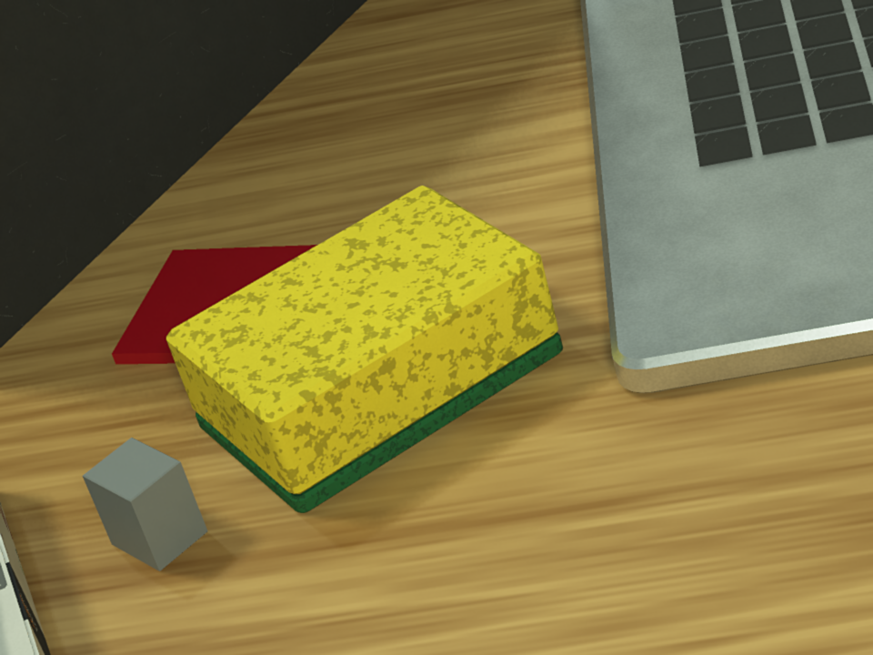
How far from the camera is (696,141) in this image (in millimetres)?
649

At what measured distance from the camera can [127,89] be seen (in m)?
0.70

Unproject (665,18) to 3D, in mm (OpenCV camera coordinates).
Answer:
(77, -103, 716)

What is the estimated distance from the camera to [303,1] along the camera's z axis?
77.1 cm

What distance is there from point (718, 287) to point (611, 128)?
97 millimetres

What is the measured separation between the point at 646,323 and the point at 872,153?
0.10 metres

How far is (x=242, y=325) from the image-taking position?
0.59 meters

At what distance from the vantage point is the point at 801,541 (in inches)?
20.46

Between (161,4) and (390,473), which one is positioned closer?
(390,473)

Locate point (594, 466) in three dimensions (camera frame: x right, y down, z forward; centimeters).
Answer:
(4.1, 3.6, 56.0)

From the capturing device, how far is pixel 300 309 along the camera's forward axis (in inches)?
23.09

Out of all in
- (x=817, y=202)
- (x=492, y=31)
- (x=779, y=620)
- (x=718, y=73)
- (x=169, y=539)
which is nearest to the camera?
(x=779, y=620)

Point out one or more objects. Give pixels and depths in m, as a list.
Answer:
- sponge [366, 345]: 0.566 m

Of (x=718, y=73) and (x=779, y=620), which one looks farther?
(x=718, y=73)

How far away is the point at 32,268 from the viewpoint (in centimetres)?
67.6

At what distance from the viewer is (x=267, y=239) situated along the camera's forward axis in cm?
68.5

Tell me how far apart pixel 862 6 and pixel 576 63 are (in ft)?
0.32

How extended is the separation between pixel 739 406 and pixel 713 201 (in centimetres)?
8.1
